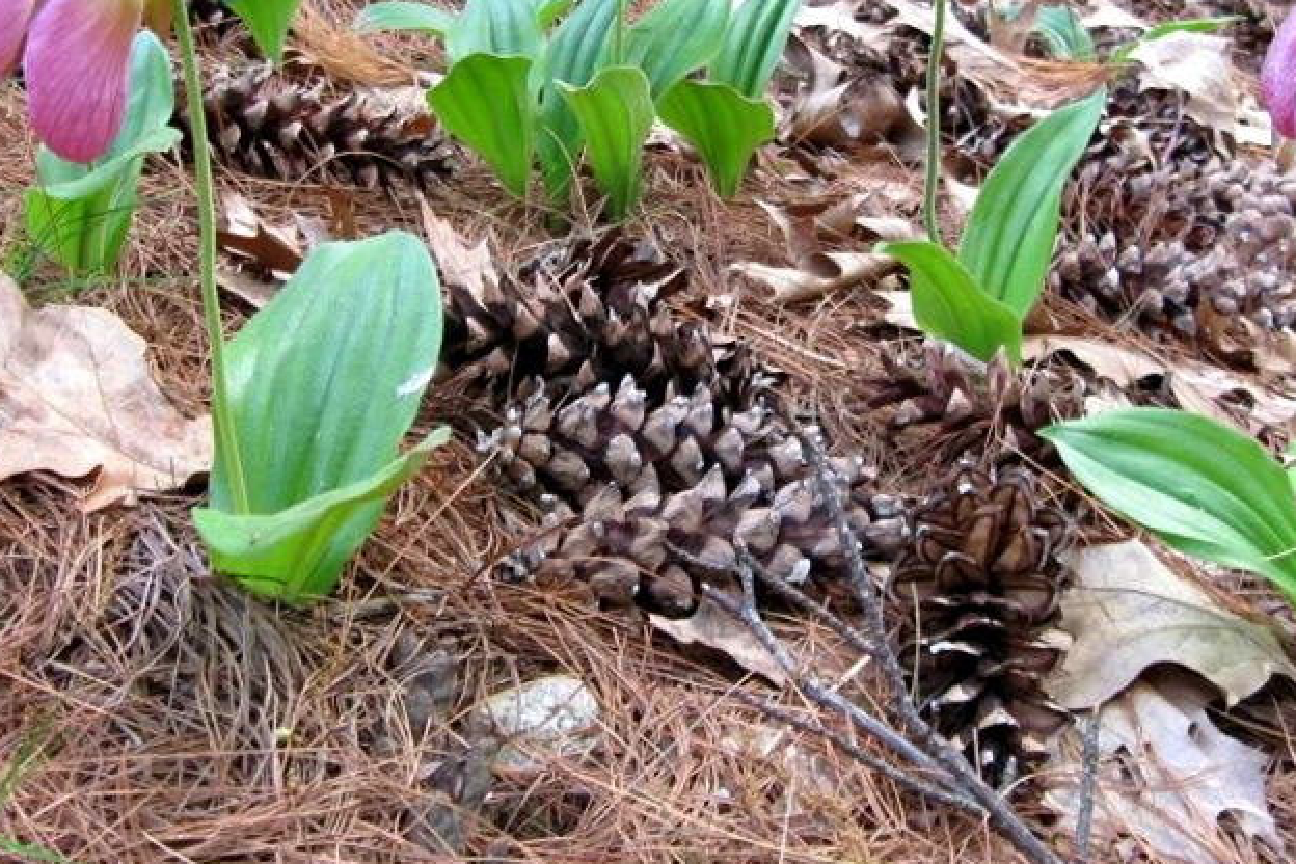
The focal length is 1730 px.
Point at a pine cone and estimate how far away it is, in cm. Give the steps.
Pixel: (676, 495)
Edge pixels: (480, 445), (904, 532)
Size in the image = √((904 − 480)² + (532 − 445)²) = 433 px
Physical size ≈ 14.0 cm
Distance from the camera = focal length × physical size / size in the image = 1730 × 14.0 / 433 = 55.9 cm
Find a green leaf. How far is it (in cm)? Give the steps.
Pixel: (320, 410)
Edge pixels: (258, 584), (395, 231)
Size in the image = √((395 − 258)² + (584 − 231)²) = 379 px
Physical size ≈ 11.5 cm
Distance from the camera = focal length × physical size / size in the image = 1730 × 11.5 / 379 = 52.5 cm
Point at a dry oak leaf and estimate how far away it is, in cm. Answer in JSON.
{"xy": [50, 376], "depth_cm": 55.3}
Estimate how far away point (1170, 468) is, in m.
0.554
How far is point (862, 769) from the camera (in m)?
0.496
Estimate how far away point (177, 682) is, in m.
0.484
